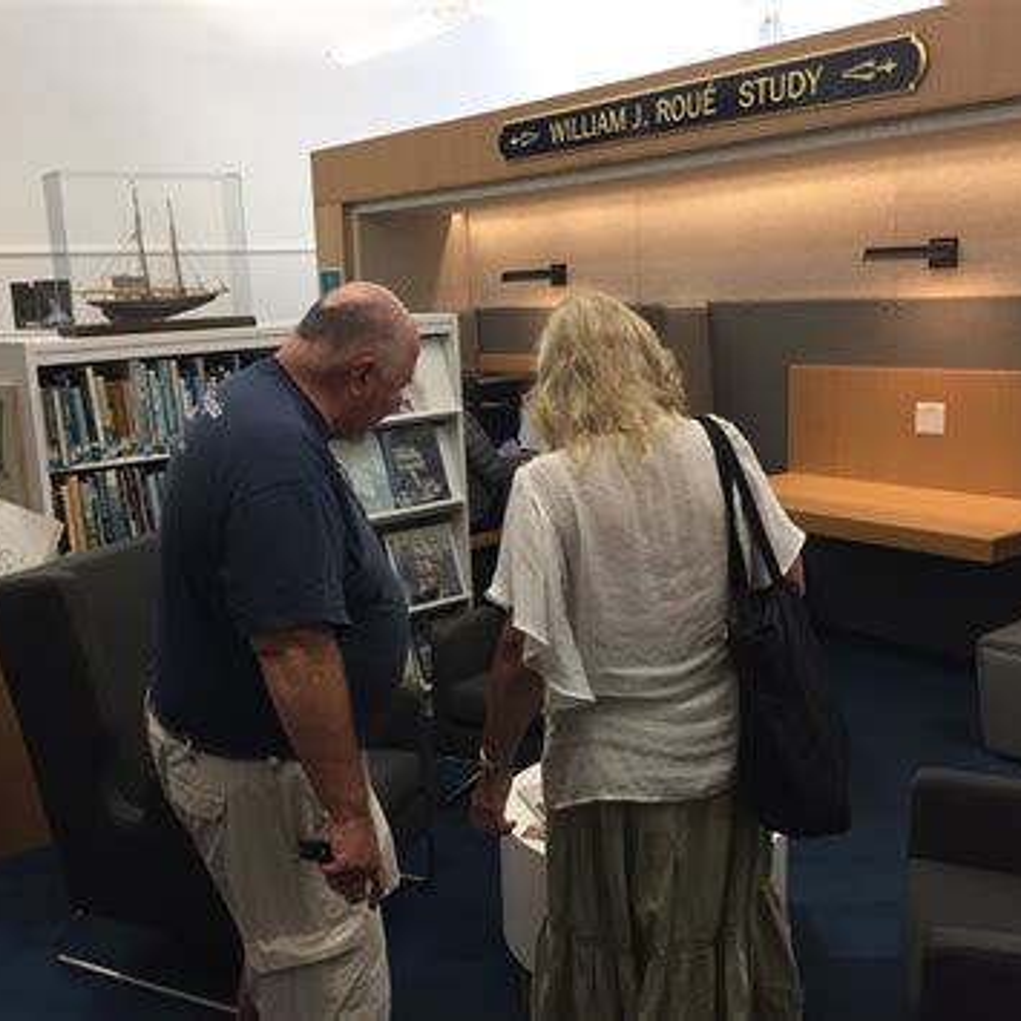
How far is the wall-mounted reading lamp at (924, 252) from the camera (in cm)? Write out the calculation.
Opposite edges: (861, 253), (960, 253)
Actual span: about 37.6 cm
Apparent span = 960 - 861 = 99 px
Focal length: about 1160 px
Distance = focal length * actual span / apparent span = 1160 * 37.6 / 99 = 440.6 cm
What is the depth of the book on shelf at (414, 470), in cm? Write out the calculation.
Opposite edges: (406, 426), (423, 504)
Actual span: about 28.3 cm
Apparent span = sqrt((423 - 406)^2 + (504 - 426)^2) = 80 px
Distance = focal length * actual span / apparent span = 1160 * 28.3 / 80 = 410.4 cm
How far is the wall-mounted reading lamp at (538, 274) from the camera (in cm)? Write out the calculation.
Opposite edges: (499, 274), (568, 274)
Actual span: about 36.3 cm
Apparent span = 568 - 499 = 69 px
Distance = focal length * actual span / apparent span = 1160 * 36.3 / 69 = 610.3 cm
